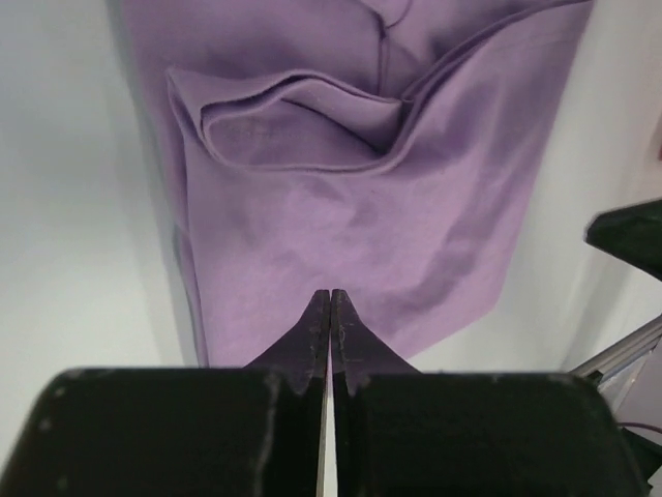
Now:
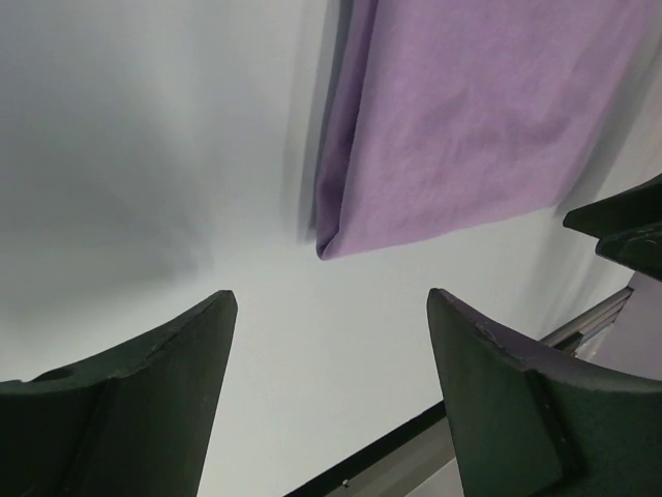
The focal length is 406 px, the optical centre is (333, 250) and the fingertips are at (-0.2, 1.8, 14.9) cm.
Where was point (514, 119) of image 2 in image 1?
[387, 298]
